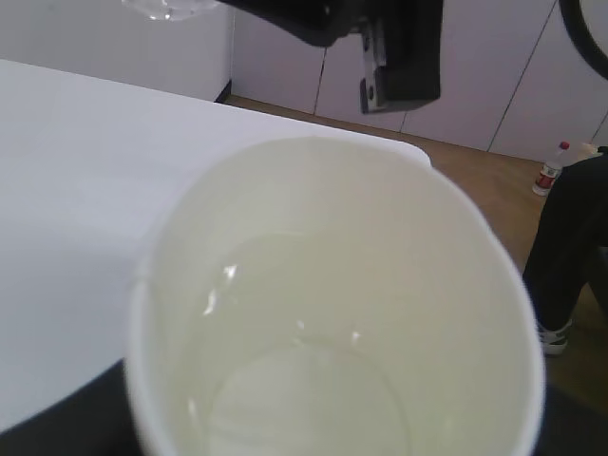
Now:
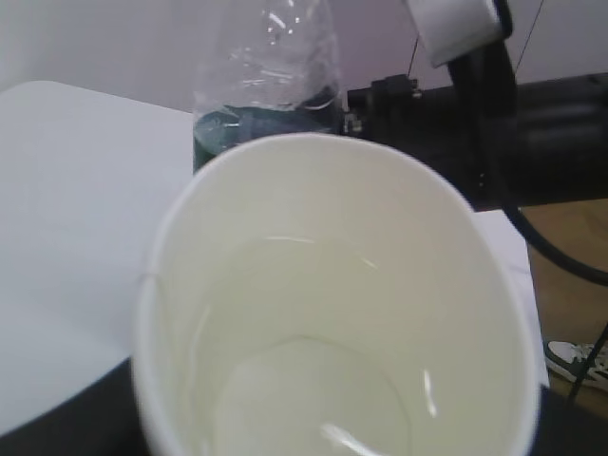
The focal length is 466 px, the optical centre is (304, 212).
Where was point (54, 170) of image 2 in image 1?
out of view
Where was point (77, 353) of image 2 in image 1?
out of view
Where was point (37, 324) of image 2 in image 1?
out of view
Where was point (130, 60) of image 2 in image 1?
[14, 24]
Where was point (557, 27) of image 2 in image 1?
out of view
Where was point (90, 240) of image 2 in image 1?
out of view
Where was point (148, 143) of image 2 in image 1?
[31, 108]
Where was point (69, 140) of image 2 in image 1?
out of view
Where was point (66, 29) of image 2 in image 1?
out of view
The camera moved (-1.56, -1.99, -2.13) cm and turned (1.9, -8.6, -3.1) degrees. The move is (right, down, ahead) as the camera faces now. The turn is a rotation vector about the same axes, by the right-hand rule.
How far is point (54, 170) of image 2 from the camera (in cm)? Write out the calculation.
Same point in image 1: out of view, so can't triangulate
Depth: about 43.0 cm
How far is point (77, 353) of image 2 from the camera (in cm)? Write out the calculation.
Same point in image 1: out of view, so can't triangulate
Depth: about 28.2 cm
